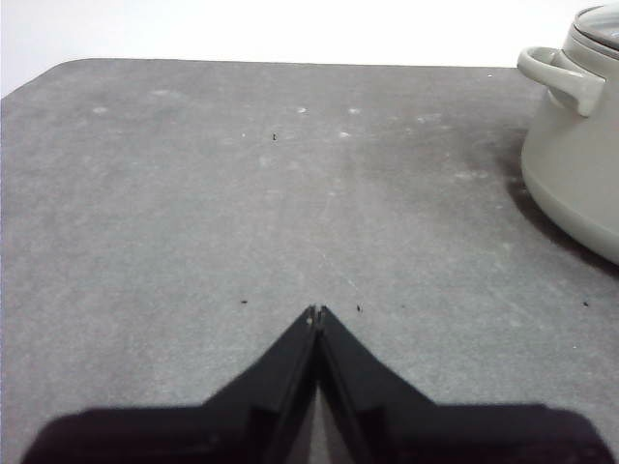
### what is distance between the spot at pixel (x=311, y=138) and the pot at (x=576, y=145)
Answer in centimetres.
25.8 cm

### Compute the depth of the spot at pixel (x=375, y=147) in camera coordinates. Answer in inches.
18.3 in

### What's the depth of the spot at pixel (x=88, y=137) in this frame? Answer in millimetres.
465 mm

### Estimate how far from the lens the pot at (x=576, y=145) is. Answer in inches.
11.9 in

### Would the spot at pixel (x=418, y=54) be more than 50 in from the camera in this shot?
Nope

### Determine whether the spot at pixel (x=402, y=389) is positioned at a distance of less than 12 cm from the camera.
Yep

